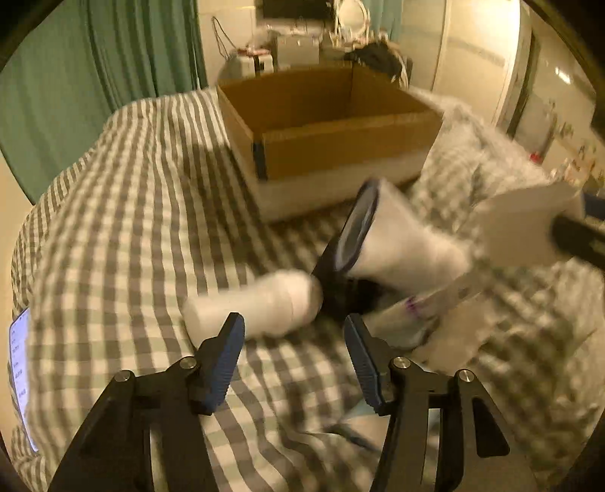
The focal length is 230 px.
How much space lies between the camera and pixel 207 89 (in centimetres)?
40.2

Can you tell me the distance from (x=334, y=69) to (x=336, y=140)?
0.721 ft

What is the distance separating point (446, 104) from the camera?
33.0 centimetres

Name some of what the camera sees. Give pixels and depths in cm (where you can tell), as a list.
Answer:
- open cardboard box [325, 125]
- phone [19, 379]
- tube [412, 314]: 14.6 cm
- white sock [397, 235]: 13.8 cm

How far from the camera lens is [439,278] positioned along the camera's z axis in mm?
143

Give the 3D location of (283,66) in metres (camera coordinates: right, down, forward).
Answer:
(-0.082, -1.581, 1.432)

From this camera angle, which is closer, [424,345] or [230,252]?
[424,345]

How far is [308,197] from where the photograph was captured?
209 mm

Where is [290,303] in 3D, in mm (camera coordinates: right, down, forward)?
(-2, 28, 148)

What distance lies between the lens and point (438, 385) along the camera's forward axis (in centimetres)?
6.2

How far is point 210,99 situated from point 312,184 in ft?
1.173

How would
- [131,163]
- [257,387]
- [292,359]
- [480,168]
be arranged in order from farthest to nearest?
[480,168], [131,163], [292,359], [257,387]

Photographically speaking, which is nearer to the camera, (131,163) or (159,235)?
(159,235)

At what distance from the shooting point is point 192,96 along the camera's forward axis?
371mm

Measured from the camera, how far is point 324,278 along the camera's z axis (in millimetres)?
182

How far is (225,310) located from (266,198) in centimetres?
10.3

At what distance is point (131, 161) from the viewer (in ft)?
0.647

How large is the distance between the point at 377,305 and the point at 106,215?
0.232 meters
